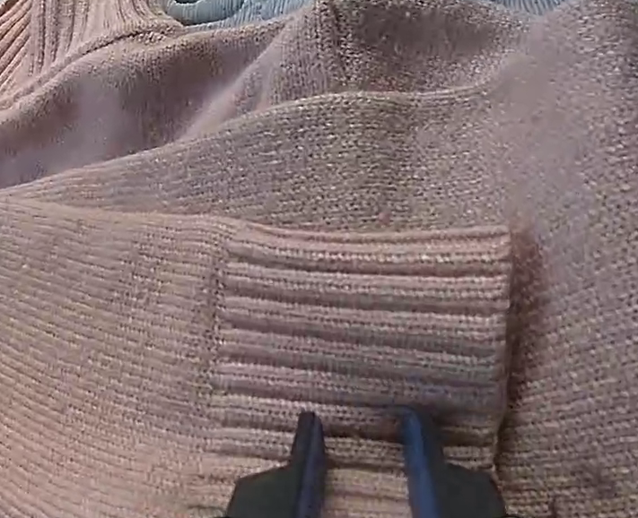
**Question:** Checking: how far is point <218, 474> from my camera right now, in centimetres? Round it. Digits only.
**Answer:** 13

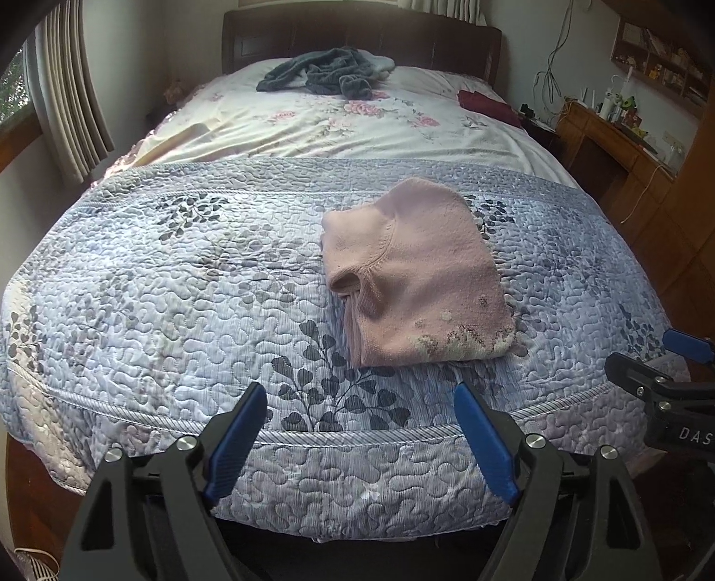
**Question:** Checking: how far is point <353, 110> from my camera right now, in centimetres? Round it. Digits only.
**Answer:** 92

